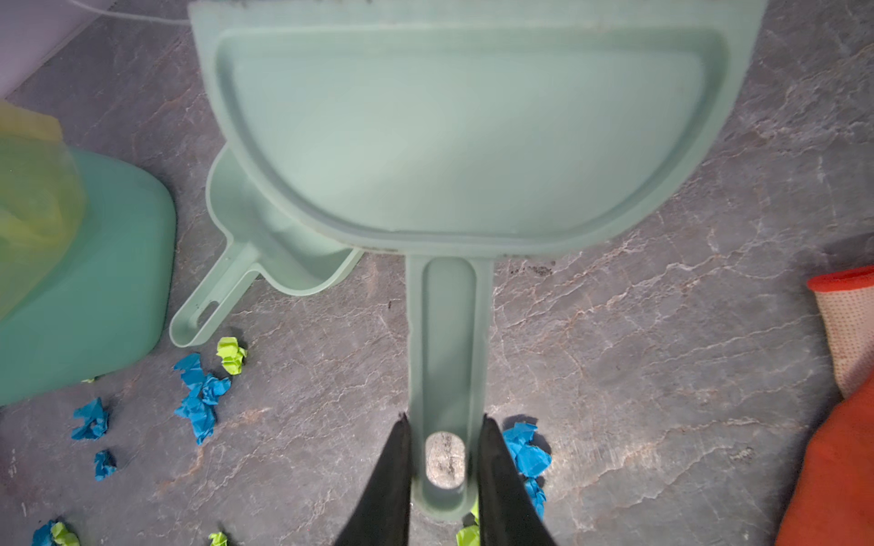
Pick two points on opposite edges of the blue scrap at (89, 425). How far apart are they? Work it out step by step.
Physical size ≈ 4.1 cm
Edge pixels: (89, 402), (89, 439)
Apparent size = 439 - 402 = 37 px
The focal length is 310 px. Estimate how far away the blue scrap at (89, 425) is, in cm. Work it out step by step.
Distance from the camera = focal length × physical size / apparent size = 310 × 4.1 / 37 = 34.4 cm
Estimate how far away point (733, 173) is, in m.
0.164
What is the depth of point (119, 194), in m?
0.247
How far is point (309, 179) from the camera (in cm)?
7.2
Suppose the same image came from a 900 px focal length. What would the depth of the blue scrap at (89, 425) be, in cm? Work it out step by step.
Distance from the camera = focal length × physical size / apparent size = 900 × 4.1 / 37 = 99.7 cm
